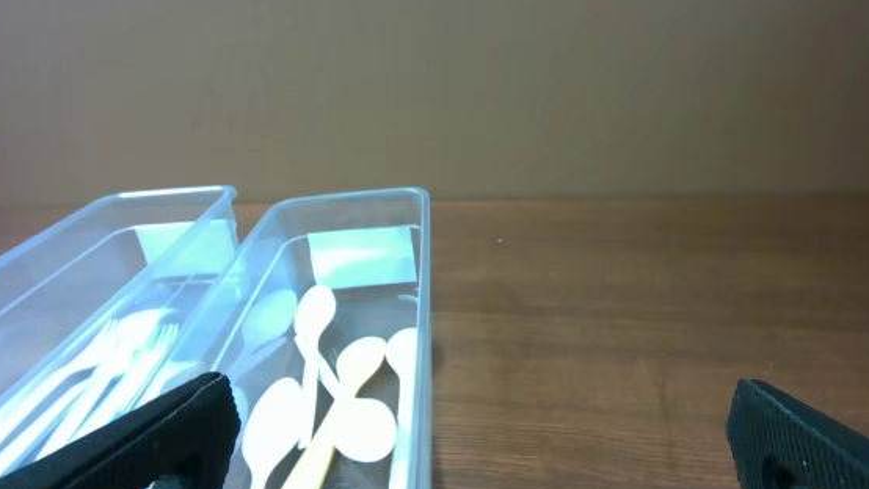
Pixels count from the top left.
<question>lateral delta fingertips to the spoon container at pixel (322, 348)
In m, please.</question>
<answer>Left by 0.123 metres.</answer>
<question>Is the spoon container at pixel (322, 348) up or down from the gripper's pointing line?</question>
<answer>Down.</answer>
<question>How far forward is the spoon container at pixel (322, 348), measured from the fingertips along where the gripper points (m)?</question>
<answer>Around 0.236 metres.</answer>
